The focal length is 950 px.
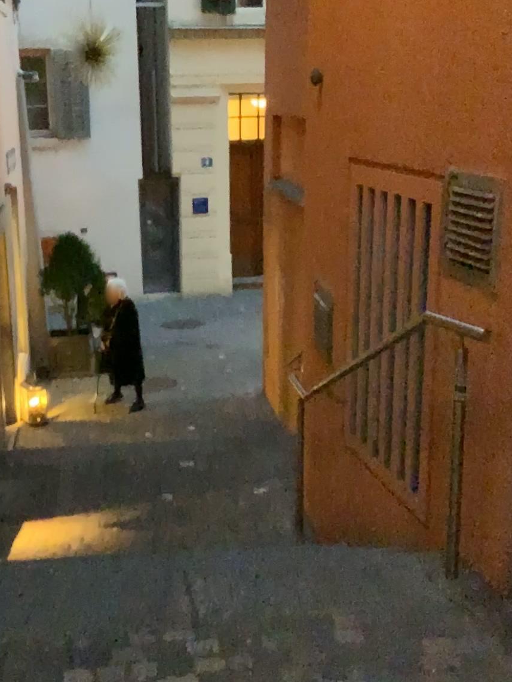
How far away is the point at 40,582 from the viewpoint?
3.24 metres

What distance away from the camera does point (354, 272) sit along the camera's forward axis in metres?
4.27

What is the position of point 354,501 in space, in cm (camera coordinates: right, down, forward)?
(45, 74, 446)

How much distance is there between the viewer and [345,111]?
14.1 ft

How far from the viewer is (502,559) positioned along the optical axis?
124 inches

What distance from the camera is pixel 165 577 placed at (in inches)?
127

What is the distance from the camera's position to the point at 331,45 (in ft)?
14.8

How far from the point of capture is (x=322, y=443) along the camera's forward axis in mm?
4598

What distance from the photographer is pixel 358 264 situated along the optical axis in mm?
4219

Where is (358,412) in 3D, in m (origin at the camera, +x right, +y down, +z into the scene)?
(0.46, 0.32, 4.34)

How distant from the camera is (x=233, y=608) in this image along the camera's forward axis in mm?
3027
